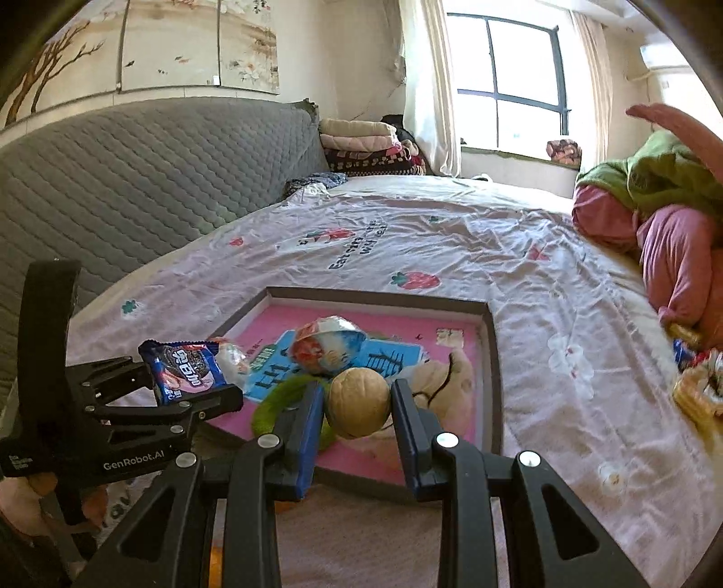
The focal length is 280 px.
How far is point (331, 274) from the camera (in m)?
0.463
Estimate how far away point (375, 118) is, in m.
2.163
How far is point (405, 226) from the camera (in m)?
0.629
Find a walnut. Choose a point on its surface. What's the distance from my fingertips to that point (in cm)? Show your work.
Where the fingertips would meet: pixel (361, 393), depth ≈ 12.9 cm
Walnut: pixel (358, 403), depth ≈ 10.5 cm
Ahead = object depth − fingertip depth = 10.5 − 12.9 = -2.4 cm
Right of the fingertips ≈ -0.1 cm
Down from the fingertips ≈ -0.3 cm
Total distance = √(ahead² + right² + down²) = √((-2.4)² + (-0.1)² + (-0.3)²) = 2.4 cm
